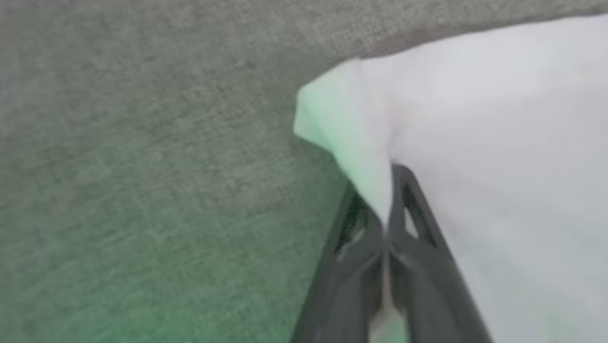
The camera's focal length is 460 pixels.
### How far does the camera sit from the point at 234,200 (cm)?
11.1cm

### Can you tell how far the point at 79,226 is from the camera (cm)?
11.1cm

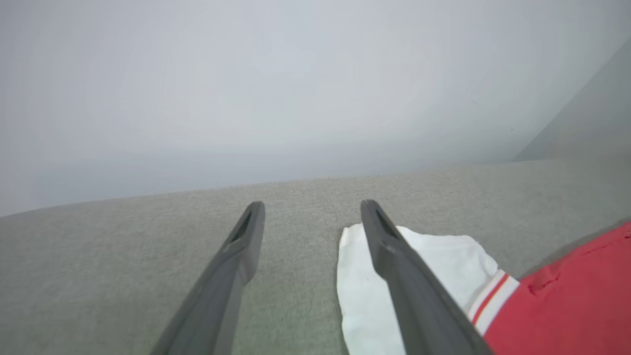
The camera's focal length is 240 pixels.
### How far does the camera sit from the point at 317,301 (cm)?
20.6cm

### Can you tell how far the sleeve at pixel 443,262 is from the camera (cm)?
24.6cm

